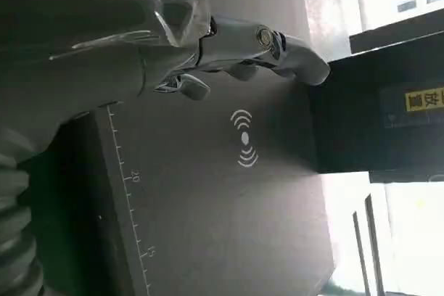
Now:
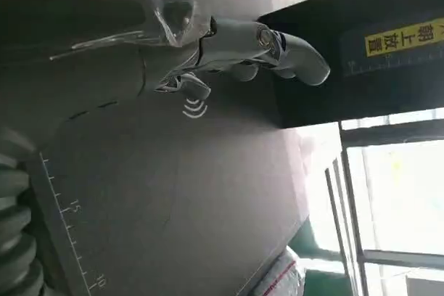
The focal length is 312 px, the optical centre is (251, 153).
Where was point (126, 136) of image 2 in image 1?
[193, 186]
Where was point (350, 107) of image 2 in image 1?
[387, 159]
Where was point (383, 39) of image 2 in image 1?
[423, 96]
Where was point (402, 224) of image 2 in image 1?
[428, 267]
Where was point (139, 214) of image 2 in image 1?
[199, 259]
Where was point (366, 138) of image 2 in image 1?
[390, 175]
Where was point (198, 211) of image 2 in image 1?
[246, 255]
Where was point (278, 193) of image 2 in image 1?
[314, 237]
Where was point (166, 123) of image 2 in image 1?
[224, 173]
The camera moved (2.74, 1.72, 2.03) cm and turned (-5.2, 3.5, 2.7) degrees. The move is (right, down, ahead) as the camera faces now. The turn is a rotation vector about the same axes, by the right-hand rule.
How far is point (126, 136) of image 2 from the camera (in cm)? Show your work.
In image 1: (193, 186)
Lens distortion: small
With the camera's turn undone = (193, 186) rotated by (5.2, -3.5, -2.7) degrees = (174, 161)
Shift in x = 174 - 126 = 48 px
Pixels from centre = 174 - 251 = -77 px
Depth = (focal length × move right - pixels from centre × move ahead) / shift = (312 × 2.74 - (-77) × 2.03) / 48 = (854.88 - (-156.31)) / 48 = 1011.19 / 48 = 21.1 cm
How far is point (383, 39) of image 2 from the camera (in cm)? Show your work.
In image 1: (423, 96)
Lens distortion: small
With the camera's turn undone = (423, 96) rotated by (5.2, -3.5, -2.7) degrees = (399, 61)
Shift in y = 61 - 39 = 22 px
Pixels from centre = 61 - 153 = -92 px
Depth = (focal length × move down - pixels from centre × move ahead) / shift = (312 × 1.72 - (-92) × 2.03) / 22 = (536.64 - (-186.76)) / 22 = 723.4 / 22 = 32.9 cm
